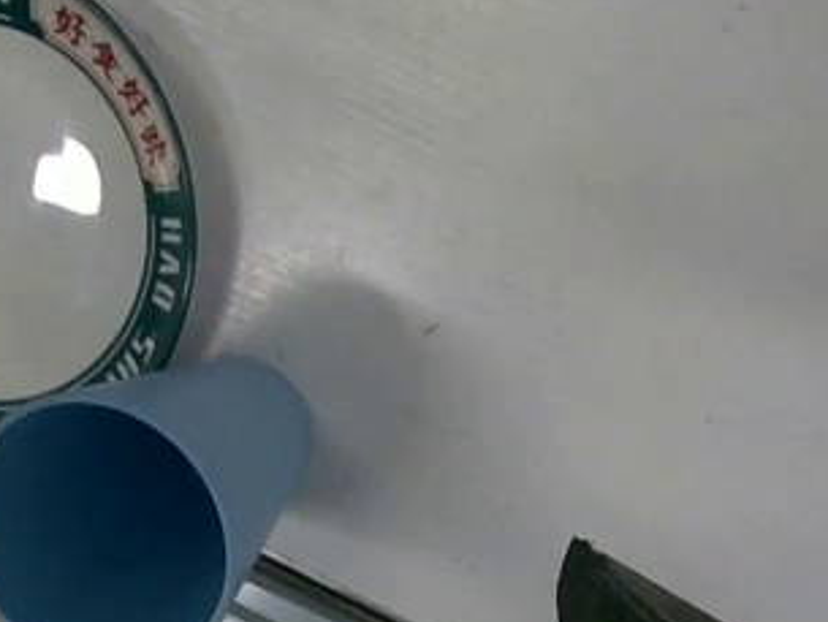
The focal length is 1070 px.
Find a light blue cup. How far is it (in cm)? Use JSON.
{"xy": [123, 501], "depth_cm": 37.9}
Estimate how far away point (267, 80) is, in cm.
38.6
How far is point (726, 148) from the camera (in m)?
0.348
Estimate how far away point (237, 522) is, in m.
0.300
